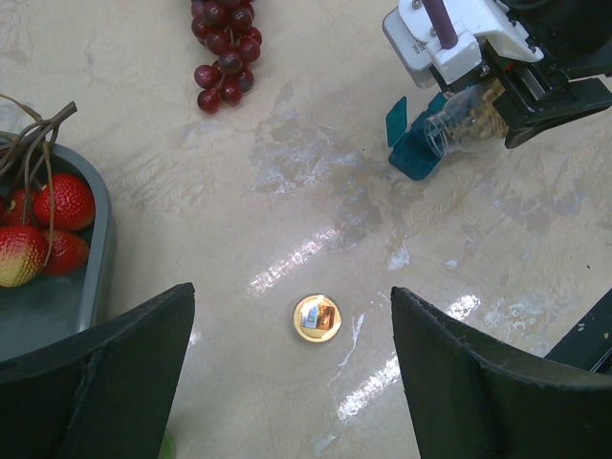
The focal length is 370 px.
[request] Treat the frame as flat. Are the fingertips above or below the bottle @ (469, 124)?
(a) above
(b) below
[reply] b
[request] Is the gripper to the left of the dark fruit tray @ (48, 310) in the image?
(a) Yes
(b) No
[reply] b
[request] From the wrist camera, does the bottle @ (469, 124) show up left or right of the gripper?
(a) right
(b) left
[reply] a
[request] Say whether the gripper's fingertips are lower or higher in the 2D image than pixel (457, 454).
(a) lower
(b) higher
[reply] b
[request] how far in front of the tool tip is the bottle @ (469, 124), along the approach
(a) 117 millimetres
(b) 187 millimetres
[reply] b
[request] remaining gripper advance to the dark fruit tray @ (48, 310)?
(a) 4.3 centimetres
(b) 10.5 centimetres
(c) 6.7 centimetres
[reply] c
